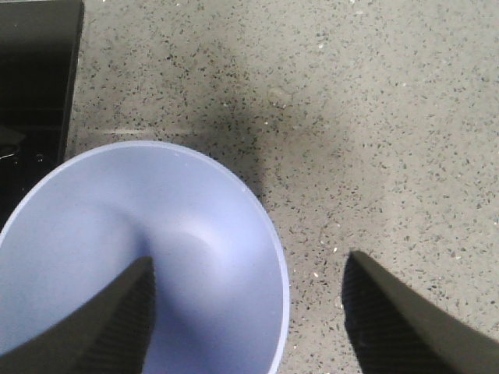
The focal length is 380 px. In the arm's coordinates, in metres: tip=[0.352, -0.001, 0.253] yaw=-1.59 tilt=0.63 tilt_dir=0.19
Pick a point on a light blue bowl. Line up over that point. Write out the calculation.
Light blue bowl: pixel (129, 200)
Where the gripper would land: (274, 280)
Offset right in the image: about -0.082 m
Offset up in the image: about 0.045 m
Image right, in the arm's axes = (cos(yaw), sin(yaw)) = (cos(-1.59), sin(-1.59)) = (-0.019, -1.000)
Image up, in the arm's axes = (-sin(yaw), cos(yaw)) = (1.000, -0.019)
Move = offset right * image right + offset up * image up = -0.082 * (-0.019, -1.000) + 0.045 * (1.000, -0.019) = (0.047, 0.081) m
Target = tip + move = (0.352, -0.001) + (0.047, 0.081) = (0.399, 0.080) m
Length of the move = sqrt(0.047^2 + 0.081^2) = 0.094 m
Lined up to begin with (within 0.02 m)? 0.094 >= 0.02, so no
